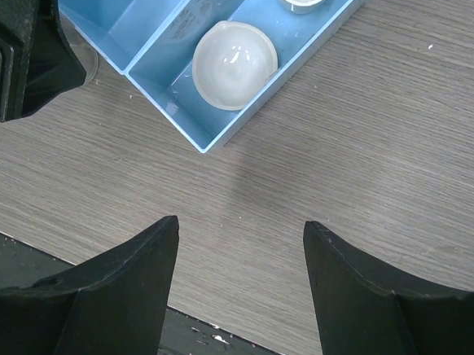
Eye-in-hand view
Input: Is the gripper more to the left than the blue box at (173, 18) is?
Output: no
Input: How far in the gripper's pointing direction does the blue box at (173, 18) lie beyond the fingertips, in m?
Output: around 0.12 m
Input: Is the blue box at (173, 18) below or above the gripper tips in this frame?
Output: above
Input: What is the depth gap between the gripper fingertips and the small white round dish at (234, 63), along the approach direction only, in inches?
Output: around 6 in
